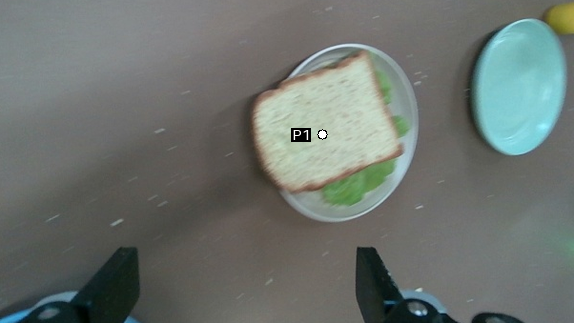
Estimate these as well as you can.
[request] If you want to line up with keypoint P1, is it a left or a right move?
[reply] Right.
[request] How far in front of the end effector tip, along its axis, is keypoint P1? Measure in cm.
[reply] 20.1 centimeters.
